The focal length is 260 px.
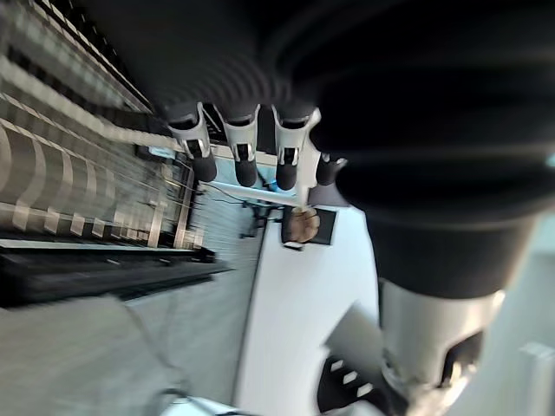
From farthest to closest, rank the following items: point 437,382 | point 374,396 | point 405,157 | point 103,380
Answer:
1. point 103,380
2. point 374,396
3. point 437,382
4. point 405,157

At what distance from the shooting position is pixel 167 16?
5.8 centimetres

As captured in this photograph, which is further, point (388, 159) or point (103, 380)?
point (103, 380)

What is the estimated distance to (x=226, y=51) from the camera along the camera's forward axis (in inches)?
2.64

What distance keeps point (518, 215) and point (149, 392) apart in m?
1.59

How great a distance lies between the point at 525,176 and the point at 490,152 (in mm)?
44

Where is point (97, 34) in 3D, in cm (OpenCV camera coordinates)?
(-28.1, -26.9, 38.7)

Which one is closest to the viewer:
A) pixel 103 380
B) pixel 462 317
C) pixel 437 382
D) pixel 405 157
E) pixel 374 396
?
pixel 405 157

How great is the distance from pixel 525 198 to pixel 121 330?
50.91 inches

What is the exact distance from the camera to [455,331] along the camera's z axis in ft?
0.57

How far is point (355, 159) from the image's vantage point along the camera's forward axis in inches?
3.51

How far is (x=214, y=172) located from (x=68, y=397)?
1.12 metres

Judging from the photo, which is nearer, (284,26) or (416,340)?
(284,26)

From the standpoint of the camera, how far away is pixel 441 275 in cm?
14.9

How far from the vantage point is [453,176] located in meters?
0.10

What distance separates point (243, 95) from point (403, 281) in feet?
0.48

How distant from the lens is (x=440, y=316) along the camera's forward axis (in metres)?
0.17

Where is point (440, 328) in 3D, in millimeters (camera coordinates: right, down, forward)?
(103, 75, 175)

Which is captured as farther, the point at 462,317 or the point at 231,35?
the point at 462,317

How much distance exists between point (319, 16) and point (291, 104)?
0.03 m

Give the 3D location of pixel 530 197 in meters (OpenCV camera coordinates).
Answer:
(0.093, -0.007, 0.100)

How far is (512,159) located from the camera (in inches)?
3.70

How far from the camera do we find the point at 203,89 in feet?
0.27
